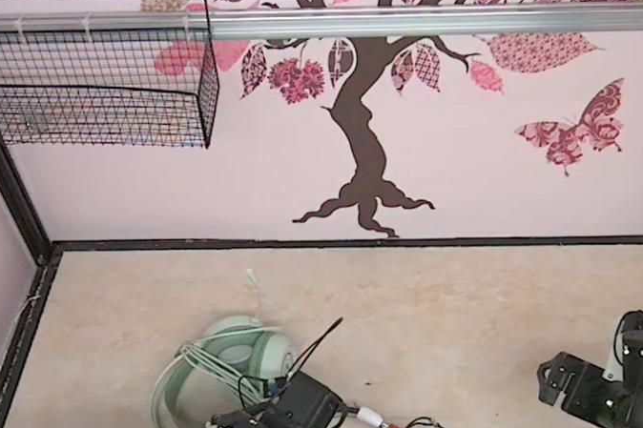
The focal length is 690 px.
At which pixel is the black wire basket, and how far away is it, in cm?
(132, 88), 80.6 cm
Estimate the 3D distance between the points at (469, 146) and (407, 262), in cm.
22.3
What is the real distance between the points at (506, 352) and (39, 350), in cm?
73.6
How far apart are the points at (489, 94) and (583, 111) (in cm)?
16.1
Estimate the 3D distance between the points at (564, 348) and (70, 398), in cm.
76.0
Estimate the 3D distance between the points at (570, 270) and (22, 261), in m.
0.970
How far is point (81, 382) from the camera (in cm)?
105.8
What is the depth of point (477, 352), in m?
1.087
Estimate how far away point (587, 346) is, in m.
1.096
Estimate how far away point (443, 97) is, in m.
1.070
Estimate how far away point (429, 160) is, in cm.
116.8
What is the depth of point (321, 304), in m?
1.155
